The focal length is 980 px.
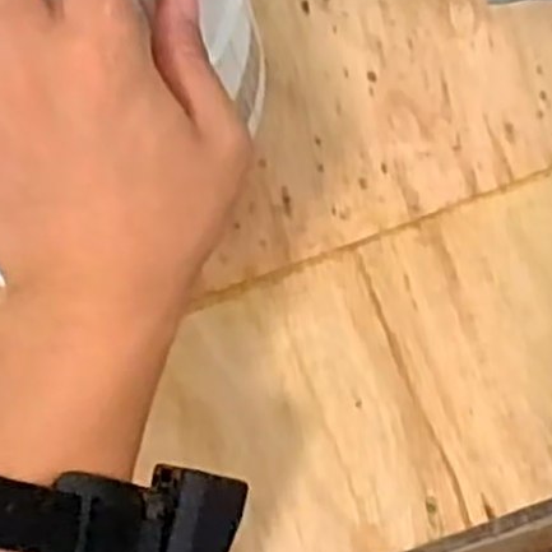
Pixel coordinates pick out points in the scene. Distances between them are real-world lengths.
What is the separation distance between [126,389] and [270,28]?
27.7 cm

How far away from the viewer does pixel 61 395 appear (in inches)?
12.00

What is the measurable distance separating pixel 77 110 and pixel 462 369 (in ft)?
0.72

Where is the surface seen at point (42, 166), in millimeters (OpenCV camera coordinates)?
(-68, -31, 308)

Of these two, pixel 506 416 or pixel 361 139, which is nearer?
pixel 506 416

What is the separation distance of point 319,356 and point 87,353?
17.0 cm

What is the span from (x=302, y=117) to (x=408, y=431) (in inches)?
6.78

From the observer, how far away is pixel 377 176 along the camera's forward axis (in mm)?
491

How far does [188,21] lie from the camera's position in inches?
13.43

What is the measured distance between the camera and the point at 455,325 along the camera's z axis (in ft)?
1.49

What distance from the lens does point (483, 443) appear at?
42.9 cm

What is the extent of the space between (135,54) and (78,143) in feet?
0.10

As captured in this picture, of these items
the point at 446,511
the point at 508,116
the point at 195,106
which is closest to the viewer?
the point at 195,106

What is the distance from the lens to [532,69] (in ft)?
1.63

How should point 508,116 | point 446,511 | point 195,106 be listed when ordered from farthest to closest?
1. point 508,116
2. point 446,511
3. point 195,106

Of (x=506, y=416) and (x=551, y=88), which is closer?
(x=506, y=416)

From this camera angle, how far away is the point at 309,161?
0.50 metres

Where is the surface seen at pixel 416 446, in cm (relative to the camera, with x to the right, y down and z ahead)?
(6.3, 7.7, 43.4)

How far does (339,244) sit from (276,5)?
0.458 ft

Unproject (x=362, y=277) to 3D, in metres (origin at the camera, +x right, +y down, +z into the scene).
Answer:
(0.042, 0.001, 0.472)

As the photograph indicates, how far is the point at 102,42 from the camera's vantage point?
0.30m

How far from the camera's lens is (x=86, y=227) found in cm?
31.1

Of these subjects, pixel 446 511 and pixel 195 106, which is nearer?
pixel 195 106
